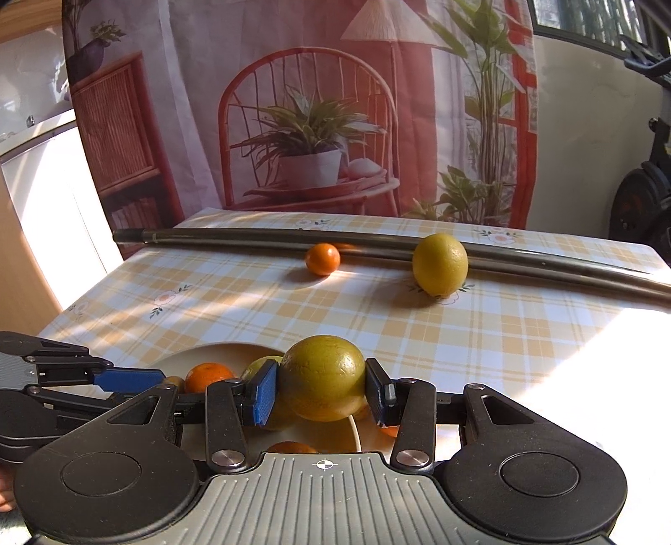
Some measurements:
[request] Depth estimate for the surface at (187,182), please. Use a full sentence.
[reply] From the look of it, the surface at (187,182) is 63.5cm from the camera.
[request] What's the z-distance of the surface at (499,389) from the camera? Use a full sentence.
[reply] From the look of it, the surface at (499,389) is 19.5cm from the camera.
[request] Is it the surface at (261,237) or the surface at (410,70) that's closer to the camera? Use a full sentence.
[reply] Of the surface at (261,237) and the surface at (410,70), the shallower in depth is the surface at (261,237).
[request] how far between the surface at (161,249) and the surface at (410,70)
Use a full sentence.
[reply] A string stretched from the surface at (161,249) to the surface at (410,70) would measure 65.9cm.
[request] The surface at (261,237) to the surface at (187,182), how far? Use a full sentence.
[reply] As the crow flies, the surface at (261,237) to the surface at (187,182) is 36.5cm.
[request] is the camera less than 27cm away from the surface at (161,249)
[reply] No
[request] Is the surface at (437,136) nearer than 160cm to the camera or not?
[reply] Yes
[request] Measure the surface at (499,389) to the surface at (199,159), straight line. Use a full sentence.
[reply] The 3D distance between the surface at (499,389) and the surface at (199,159) comes to 68.7cm.
